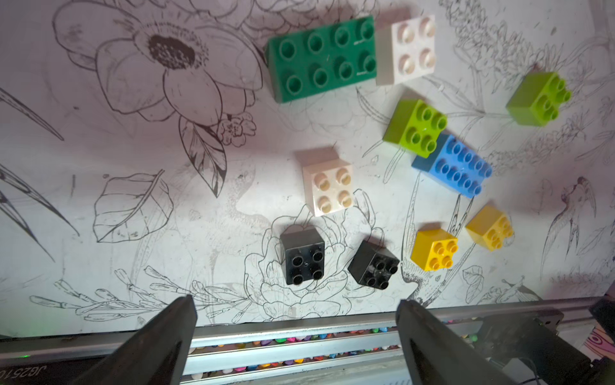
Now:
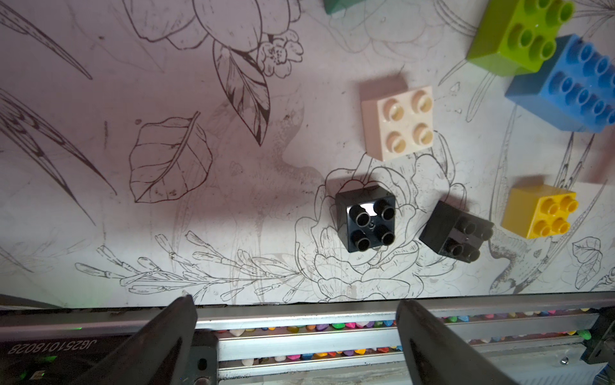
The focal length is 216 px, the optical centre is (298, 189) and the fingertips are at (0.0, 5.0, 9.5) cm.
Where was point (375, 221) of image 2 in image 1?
[308, 261]
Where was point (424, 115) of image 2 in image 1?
[346, 186]
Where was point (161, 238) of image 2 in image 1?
[121, 273]
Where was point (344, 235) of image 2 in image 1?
[284, 269]
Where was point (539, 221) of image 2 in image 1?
[433, 258]
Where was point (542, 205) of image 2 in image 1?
[434, 247]
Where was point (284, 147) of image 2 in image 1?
[238, 198]
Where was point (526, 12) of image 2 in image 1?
[417, 120]
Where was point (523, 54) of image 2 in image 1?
[416, 146]
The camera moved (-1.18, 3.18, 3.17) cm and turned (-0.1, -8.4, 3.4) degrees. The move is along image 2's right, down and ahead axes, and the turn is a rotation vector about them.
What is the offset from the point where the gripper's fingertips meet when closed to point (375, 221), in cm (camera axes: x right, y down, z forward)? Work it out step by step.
Same point in image 1: (308, 261)
Lens distortion: small, but non-square pixels can throw off triangulation
Depth by eye ≈ 13.4 cm
Right of the camera = (x - centre x) * depth / focal length = (375 - 298) * 13.4 / 216 = 4.8 cm
Down from the camera = (y - centre y) * depth / focal length = (221 - 189) * 13.4 / 216 = 2.0 cm
From the fingertips = (right, down, depth) - fingertips = (4.8, 2.0, 13.4) - (0.0, 5.0, 9.5) = (4.8, -3.0, 3.9) cm
Between the fingers? no
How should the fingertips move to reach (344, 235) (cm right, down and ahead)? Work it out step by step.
Same point in image 1: (284, 269)
Lens distortion: small, but non-square pixels can throw off triangulation
Depth by eye ≈ 14.1 cm
Right of the camera ≈ 3.0 cm
Down from the camera ≈ 2.8 cm
From the fingertips = (right, down, depth) - fingertips = (3.0, 2.8, 14.1) - (0.0, 5.0, 9.5) = (3.0, -2.2, 4.6) cm
Between the fingers? no
